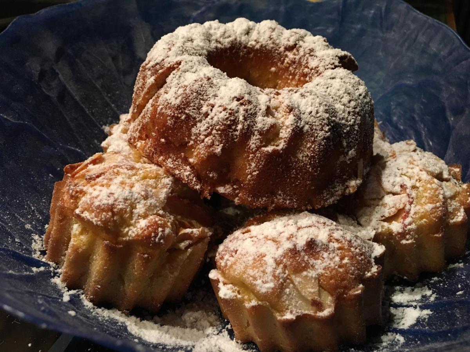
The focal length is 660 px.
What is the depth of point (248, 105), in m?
0.256
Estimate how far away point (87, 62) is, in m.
0.361
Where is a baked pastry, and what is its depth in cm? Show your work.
Pixel: (253, 114)
Endpoints: (135, 84), (370, 144)
Span in pixels = sqrt((370 - 135)^2 + (144 - 84)^2) = 243 px
True span: about 9.6 cm
Distance = focal length * true span / span in pixels = 660 * 9.6 / 243 = 26.1 cm
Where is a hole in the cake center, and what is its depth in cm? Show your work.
Pixel: (258, 67)
Endpoints: (207, 55), (307, 79)
Span in pixels = sqrt((307 - 207)^2 + (79 - 55)^2) = 103 px
True span: about 4.6 cm
Distance = focal length * true span / span in pixels = 660 * 4.6 / 103 = 29.5 cm
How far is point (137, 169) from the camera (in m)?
0.266
